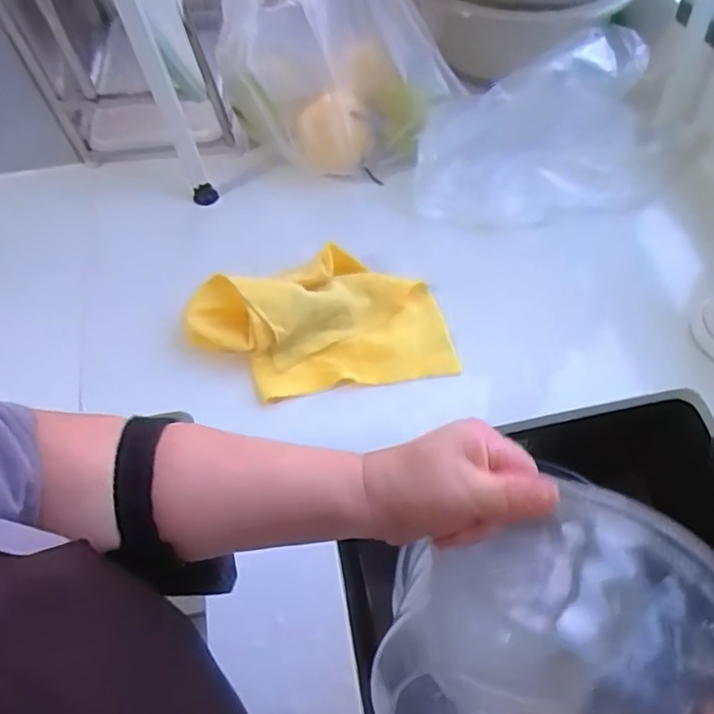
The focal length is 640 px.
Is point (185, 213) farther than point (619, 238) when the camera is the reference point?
Yes

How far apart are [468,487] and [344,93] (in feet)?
1.836

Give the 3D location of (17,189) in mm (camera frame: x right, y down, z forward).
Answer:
(-382, -184, 848)

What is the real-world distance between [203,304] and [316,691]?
37.2 cm

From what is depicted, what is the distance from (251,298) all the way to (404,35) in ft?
1.212

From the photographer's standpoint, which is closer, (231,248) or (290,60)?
(290,60)

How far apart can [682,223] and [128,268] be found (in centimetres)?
67.7

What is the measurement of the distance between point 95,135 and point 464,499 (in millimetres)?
673

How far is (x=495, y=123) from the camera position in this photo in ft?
2.446

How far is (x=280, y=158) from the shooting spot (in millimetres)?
794

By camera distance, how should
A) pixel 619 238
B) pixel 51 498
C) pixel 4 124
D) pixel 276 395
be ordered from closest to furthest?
pixel 51 498 → pixel 276 395 → pixel 619 238 → pixel 4 124

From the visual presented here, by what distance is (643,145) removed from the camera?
751 mm

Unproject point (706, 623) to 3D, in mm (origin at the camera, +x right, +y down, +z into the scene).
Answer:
(209, 160, 336)

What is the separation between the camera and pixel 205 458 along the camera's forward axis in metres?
0.364

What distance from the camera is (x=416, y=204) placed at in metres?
0.743

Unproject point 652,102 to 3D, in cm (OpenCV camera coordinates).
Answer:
(43.1, -36.1, 91.3)

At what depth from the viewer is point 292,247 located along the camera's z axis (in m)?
0.812

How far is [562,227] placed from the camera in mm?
726

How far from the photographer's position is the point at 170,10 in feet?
2.419

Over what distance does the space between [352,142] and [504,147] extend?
7.01 inches

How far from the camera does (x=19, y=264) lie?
0.868 m

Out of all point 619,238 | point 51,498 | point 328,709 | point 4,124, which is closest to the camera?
point 51,498

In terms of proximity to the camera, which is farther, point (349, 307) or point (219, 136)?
point (219, 136)
